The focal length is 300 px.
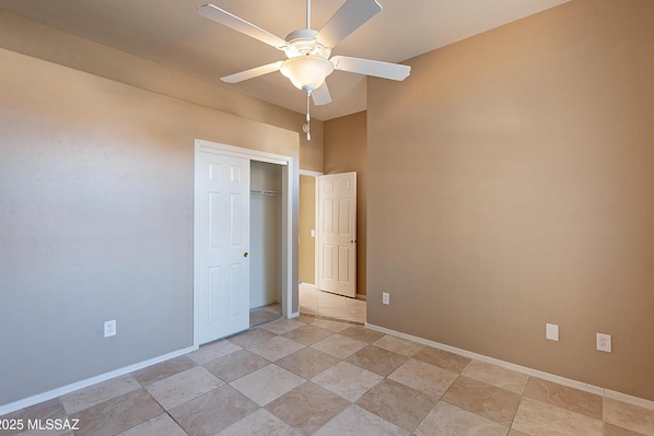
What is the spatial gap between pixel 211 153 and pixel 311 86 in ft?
6.46

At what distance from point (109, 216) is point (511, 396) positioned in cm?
357

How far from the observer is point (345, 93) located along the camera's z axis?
4.16 m

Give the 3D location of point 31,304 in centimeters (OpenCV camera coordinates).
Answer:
(-218, 64, 231)

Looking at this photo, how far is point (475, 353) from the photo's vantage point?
116 inches

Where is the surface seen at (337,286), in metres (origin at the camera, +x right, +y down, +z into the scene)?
(0.19, 1.19, 5.28)

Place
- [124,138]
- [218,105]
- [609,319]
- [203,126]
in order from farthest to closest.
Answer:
[218,105] → [203,126] → [124,138] → [609,319]

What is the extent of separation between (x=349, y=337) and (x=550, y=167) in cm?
261

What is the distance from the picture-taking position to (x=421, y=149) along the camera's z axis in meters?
3.25

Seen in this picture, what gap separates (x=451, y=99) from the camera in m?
3.03

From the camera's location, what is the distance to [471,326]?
2.95m

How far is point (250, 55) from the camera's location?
126 inches

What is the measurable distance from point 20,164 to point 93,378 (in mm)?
1768

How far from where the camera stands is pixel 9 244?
2214 mm

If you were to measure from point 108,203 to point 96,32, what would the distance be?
1.64 metres

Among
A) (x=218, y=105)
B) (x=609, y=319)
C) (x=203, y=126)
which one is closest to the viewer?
(x=609, y=319)

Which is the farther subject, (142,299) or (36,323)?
(142,299)

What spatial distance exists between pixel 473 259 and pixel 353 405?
67.2 inches

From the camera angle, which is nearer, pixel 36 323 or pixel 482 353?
pixel 36 323

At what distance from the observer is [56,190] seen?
2.39 m

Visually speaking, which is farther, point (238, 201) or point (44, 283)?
point (238, 201)

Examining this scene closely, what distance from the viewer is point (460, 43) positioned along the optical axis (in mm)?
2942

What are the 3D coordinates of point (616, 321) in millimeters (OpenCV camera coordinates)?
(2188, 783, 2261)
